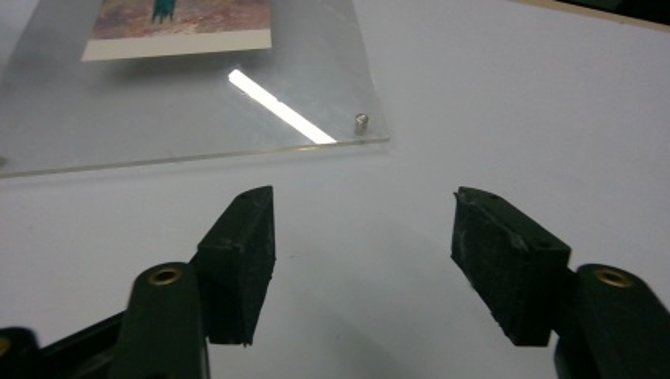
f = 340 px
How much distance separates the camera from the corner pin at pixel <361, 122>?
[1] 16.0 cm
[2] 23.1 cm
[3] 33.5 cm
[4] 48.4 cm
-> 2
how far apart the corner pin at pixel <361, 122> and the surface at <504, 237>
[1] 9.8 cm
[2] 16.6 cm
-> 2
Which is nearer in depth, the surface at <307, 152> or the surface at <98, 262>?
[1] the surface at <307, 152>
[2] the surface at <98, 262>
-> 2
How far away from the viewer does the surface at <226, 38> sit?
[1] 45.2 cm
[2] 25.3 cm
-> 2
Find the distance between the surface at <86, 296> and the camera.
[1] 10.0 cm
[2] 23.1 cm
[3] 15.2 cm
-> 3
